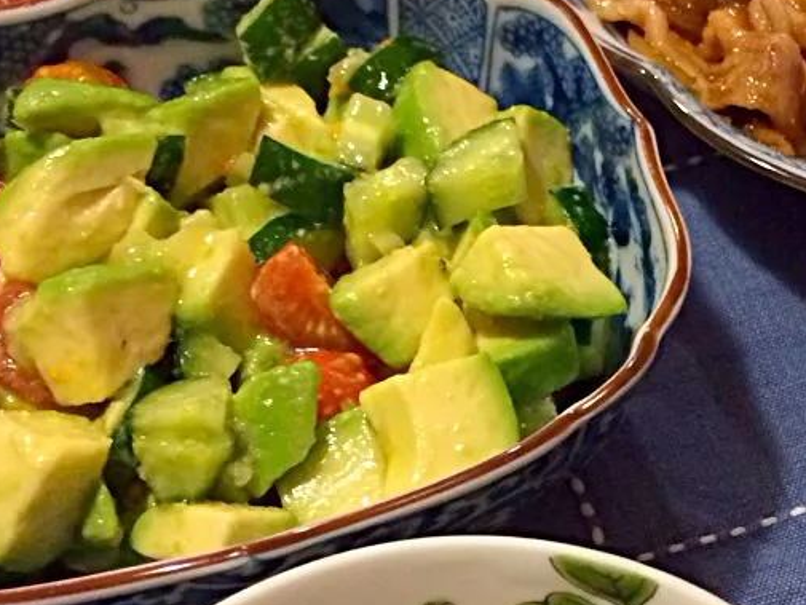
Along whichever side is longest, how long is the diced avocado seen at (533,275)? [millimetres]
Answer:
Estimated 26 mm.
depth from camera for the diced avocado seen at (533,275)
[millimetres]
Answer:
That's 324 mm.
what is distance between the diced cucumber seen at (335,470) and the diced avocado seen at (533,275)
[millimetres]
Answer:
About 42 mm.
